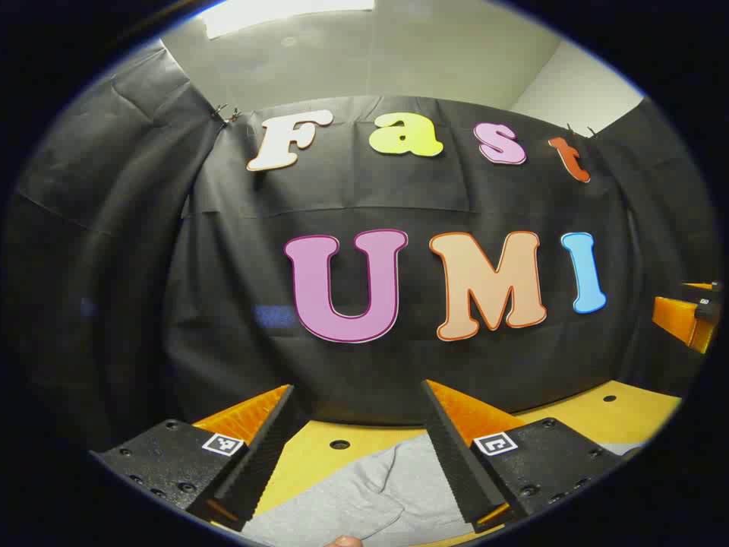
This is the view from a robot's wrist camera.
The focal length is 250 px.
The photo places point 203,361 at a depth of 53.2 cm.
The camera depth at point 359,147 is 63.7 cm.
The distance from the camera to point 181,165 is 51.0 cm.
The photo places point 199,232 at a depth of 57.8 cm.
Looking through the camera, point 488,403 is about 52.3 cm away.
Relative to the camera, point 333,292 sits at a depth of 58.7 cm.
